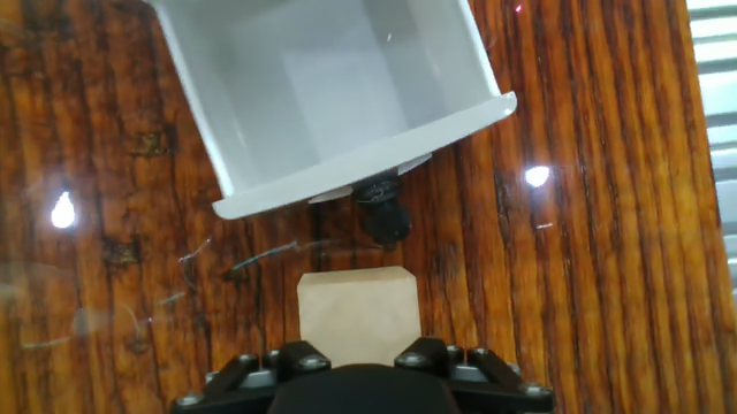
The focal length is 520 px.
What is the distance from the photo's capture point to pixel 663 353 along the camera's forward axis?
1.209 feet

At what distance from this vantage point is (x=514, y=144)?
371mm

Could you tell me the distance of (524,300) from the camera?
36.6 cm

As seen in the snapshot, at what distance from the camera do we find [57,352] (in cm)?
35.0

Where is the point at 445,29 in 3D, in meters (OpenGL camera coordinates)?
(0.044, 0.104, -0.312)

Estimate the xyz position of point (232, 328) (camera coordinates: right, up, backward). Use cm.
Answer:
(-9.6, -8.6, -35.6)

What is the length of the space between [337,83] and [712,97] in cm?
27.2

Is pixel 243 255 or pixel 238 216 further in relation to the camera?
pixel 243 255

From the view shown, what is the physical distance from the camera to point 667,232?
1.224ft

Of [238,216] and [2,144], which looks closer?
[238,216]

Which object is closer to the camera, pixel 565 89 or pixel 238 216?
pixel 238 216

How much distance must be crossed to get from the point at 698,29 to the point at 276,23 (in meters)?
0.306

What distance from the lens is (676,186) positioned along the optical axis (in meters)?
0.375

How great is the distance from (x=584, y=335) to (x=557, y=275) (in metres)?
0.046

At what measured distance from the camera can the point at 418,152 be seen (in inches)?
10.87

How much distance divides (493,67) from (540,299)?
0.168 meters

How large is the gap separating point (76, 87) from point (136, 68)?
43mm

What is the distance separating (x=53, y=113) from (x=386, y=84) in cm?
22.9

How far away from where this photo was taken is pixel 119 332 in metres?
0.353

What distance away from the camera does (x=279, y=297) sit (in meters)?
0.359

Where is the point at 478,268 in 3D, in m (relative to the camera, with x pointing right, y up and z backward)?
(0.075, -0.047, -0.366)
